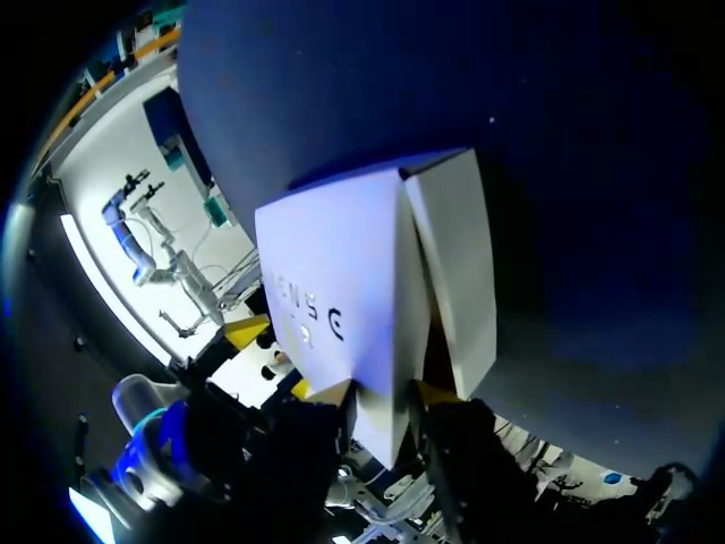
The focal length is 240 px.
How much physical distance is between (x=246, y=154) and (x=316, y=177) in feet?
0.529

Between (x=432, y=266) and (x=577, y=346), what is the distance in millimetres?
93

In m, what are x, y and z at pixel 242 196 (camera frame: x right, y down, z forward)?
(-0.258, -0.179, 0.372)

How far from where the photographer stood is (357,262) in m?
0.091

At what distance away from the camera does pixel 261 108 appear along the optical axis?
0.455ft

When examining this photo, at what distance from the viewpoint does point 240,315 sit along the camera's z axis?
2.823m

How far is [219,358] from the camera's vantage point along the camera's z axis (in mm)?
162

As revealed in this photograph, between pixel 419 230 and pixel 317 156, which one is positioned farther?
pixel 317 156

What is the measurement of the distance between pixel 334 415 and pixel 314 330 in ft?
0.263

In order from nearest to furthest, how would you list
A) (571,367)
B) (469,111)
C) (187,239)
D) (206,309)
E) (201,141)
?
1. (469,111)
2. (571,367)
3. (201,141)
4. (206,309)
5. (187,239)

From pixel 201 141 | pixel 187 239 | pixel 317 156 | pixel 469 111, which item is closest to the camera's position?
pixel 469 111

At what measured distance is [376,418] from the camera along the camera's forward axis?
0.390 ft

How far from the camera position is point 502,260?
98 mm

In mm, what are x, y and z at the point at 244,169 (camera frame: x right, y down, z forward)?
(-195, -176, 270)

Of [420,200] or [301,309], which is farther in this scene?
[301,309]

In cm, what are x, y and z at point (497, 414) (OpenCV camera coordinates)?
(13.4, 13.9, 21.8)

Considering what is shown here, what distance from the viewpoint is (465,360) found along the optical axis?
109 mm

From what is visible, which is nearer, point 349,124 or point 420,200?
point 420,200

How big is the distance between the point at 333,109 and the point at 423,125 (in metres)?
0.058

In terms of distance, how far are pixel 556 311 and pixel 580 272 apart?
0.027 meters

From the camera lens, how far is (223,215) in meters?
2.151

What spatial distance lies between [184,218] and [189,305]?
1.055 metres

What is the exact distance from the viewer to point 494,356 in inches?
5.43
